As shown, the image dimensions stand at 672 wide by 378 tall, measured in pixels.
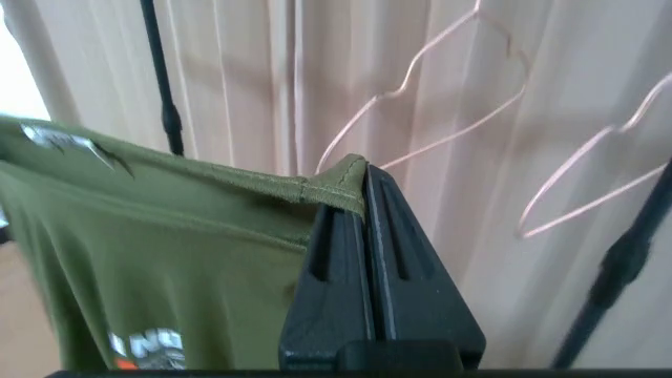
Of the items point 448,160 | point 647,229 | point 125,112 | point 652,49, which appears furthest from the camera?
point 125,112

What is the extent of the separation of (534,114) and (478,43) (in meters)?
0.170

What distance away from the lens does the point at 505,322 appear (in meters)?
0.903

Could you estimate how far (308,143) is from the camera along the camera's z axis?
81.4cm

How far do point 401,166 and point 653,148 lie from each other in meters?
0.449

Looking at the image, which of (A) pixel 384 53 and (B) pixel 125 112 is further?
(B) pixel 125 112

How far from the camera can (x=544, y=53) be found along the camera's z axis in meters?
0.574

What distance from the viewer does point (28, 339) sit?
1058mm

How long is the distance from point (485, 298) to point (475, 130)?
468 millimetres

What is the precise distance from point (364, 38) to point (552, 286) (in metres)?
0.710

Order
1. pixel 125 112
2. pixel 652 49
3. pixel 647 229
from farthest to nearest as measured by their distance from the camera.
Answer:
pixel 125 112, pixel 652 49, pixel 647 229

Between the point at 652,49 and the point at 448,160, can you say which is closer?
the point at 652,49

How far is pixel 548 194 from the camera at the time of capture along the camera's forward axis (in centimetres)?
69.1

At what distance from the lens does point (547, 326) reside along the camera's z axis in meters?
0.867

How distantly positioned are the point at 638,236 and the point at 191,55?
0.901 m

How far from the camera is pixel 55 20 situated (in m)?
0.922

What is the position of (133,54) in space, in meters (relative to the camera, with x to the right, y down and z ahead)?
(-0.524, -0.352, 0.880)

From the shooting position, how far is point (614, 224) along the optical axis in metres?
0.678

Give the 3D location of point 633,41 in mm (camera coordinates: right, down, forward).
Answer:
(469, -230, 525)

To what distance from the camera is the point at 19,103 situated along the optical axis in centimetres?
119.0

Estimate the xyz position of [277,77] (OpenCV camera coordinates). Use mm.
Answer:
(-127, -252, 771)

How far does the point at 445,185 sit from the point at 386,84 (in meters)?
0.259

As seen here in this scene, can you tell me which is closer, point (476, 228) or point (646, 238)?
point (646, 238)
